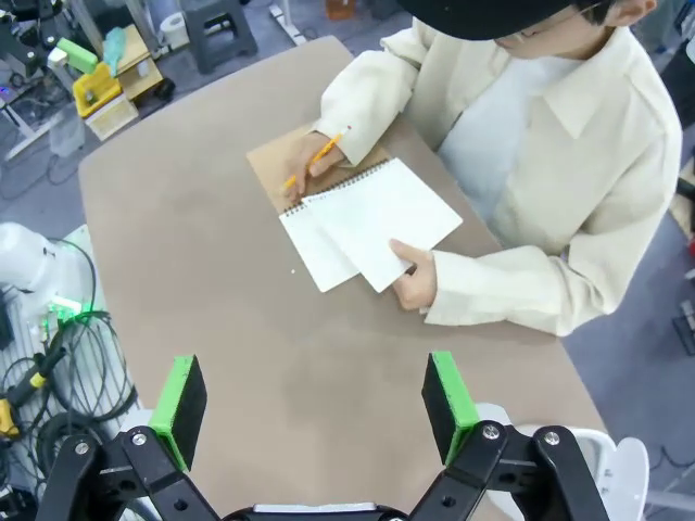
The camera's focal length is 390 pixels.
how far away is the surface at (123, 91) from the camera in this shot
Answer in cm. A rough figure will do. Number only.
154
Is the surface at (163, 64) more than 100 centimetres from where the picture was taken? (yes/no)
yes
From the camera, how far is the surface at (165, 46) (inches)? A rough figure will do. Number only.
73
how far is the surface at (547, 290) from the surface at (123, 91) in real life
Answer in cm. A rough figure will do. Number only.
192
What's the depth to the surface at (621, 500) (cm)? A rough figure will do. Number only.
29
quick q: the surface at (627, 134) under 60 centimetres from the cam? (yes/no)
yes
